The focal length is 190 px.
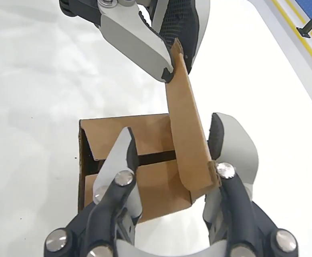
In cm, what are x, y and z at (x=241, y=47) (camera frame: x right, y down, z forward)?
(17.9, -16.7, 39.6)

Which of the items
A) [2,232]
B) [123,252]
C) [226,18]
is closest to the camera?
[123,252]

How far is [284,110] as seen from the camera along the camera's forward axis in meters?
0.336

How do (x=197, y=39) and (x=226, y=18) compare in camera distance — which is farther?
(x=226, y=18)

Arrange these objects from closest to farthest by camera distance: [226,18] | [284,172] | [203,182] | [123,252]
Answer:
[123,252] < [203,182] < [284,172] < [226,18]

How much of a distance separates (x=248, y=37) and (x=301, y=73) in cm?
154.2

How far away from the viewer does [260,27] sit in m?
0.458

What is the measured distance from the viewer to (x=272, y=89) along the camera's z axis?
14.00 inches

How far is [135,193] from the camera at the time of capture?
8.4 centimetres

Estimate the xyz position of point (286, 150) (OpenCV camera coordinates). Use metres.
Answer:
(0.206, 0.041, 0.294)

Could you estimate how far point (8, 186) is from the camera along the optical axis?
0.201 meters

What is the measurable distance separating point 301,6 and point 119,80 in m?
2.547

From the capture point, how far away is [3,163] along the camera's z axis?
0.209m

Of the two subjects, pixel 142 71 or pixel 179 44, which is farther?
pixel 142 71

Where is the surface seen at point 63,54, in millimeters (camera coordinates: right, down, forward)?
(-132, -101, 285)

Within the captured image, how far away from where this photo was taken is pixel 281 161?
283mm

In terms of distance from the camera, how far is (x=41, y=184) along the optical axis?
20.8 centimetres

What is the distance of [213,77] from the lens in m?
0.333

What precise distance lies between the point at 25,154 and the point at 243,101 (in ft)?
1.015

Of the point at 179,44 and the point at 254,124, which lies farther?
the point at 254,124

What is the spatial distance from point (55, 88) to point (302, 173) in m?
0.373

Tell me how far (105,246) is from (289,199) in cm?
28.5

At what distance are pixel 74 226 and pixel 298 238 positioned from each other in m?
0.282
